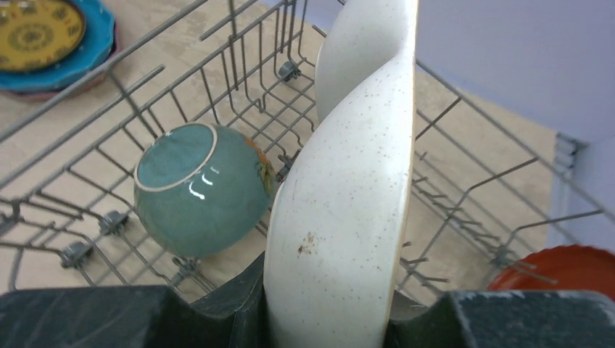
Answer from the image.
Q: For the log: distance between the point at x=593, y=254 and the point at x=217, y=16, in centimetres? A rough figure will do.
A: roughly 63 centimetres
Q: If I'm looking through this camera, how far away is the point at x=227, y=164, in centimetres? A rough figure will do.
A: roughly 30 centimetres
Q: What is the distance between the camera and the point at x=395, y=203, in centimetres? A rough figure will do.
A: roughly 7 centimetres
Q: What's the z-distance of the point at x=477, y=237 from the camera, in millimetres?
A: roughly 471 millimetres
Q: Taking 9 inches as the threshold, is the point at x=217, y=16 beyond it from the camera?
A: yes
